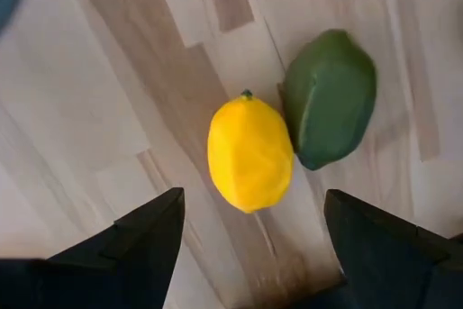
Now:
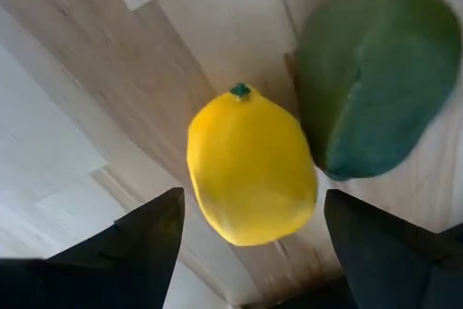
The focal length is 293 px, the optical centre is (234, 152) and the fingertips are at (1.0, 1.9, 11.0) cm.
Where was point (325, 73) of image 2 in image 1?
[297, 90]
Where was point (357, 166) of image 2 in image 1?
[321, 150]
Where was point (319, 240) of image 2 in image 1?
[304, 244]
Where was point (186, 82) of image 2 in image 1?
[213, 97]
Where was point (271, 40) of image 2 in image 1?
[269, 74]
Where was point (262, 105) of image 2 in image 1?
[260, 103]
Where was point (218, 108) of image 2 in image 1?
[233, 104]
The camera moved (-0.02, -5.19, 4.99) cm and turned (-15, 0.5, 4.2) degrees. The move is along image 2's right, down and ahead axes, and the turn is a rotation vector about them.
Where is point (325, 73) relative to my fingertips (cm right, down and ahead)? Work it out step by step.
Same point in image 1: (297, 90)
Lens distortion: small
Without the rotation = (297, 90) rotated by (15, -0.5, -4.2) degrees = (292, -2)
Parallax in y = -2 - 73 = -75 px
Pixels from centre = -2 - 152 = -154 px
Depth = (focal length * move down - pixels from centre * move ahead) / parallax = (293 * (-5.19) - (-154) * 4.99) / (-75) = (-1520.67 - (-768.46)) / (-75) = -752.21 / (-75) = 10.0 cm
Right of the camera = (x - centre x) * depth / focal length = (325 - 234) * 10.0 / 293 = 3.1 cm
Down from the camera = (y - centre y) * depth / focal length = (73 - 152) * 10.0 / 293 = -2.7 cm
From the fingertips = (right, down, depth) - fingertips = (3.1, -2.7, 10.0) - (1.0, 1.9, 11.0) = (2.1, -4.6, -1.0) cm
Between the fingers? no
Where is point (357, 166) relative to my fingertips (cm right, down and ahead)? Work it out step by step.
Same point in image 1: (321, 150)
Lens distortion: small
Without the rotation = (321, 150) rotated by (15, -0.5, -4.2) degrees = (318, 65)
Parallax in y = 65 - 166 = -101 px
Pixels from centre = 65 - 152 = -87 px
Depth = (focal length * move down - pixels from centre * move ahead) / parallax = (293 * (-5.19) - (-87) * 4.99) / (-101) = (-1520.67 - (-434.13)) / (-101) = -1086.54 / (-101) = 10.8 cm
Right of the camera = (x - centre x) * depth / focal length = (357 - 234) * 10.8 / 293 = 4.5 cm
Down from the camera = (y - centre y) * depth / focal length = (166 - 152) * 10.8 / 293 = 0.5 cm
From the fingertips = (right, down, depth) - fingertips = (4.5, 0.5, 10.8) - (1.0, 1.9, 11.0) = (3.5, -1.4, -0.2) cm
Between the fingers? maybe
